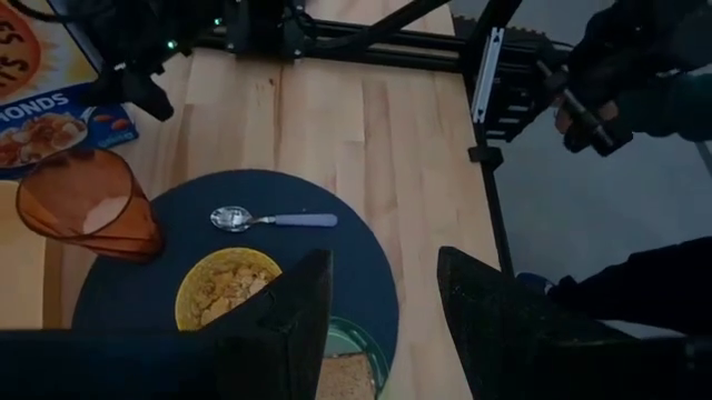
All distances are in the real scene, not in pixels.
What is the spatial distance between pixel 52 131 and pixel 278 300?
496 millimetres

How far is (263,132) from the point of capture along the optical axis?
550 millimetres

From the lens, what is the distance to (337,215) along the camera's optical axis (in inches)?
20.29

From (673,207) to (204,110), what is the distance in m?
2.159

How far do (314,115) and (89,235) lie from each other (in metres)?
0.360

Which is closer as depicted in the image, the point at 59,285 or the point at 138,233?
the point at 138,233

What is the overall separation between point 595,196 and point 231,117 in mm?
1734

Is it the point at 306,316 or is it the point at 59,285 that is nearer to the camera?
the point at 306,316

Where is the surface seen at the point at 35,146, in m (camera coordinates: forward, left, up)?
(0.419, 0.380, 0.067)

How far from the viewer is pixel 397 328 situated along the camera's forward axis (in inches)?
18.47

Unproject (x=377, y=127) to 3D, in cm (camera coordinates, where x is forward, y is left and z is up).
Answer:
(59.3, -3.2, 12.5)

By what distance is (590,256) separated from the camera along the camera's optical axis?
1.540 meters

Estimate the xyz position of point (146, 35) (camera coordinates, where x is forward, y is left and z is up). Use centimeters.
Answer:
(37.2, 22.1, 17.6)

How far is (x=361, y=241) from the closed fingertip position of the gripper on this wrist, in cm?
39.8

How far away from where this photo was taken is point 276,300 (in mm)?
70

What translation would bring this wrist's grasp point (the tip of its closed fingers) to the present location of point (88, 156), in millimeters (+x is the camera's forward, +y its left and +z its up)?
(223, 262, 63)

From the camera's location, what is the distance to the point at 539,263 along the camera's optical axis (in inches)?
58.14

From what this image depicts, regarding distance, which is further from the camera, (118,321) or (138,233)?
(118,321)

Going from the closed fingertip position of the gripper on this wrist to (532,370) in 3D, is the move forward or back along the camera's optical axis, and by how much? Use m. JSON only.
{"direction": "back", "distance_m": 0.048}

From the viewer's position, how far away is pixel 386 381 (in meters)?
0.441

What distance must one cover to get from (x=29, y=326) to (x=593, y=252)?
1.807m

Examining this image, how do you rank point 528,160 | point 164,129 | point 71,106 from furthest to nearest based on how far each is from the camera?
point 528,160, point 164,129, point 71,106

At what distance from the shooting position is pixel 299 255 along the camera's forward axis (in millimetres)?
483

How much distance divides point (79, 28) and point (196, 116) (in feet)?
0.662

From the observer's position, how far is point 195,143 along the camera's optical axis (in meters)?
0.523

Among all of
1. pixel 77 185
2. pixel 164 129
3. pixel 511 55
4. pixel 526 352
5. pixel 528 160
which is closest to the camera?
pixel 526 352

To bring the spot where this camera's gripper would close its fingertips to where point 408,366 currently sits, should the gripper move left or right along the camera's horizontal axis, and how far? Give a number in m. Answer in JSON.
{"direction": "right", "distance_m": 0.054}
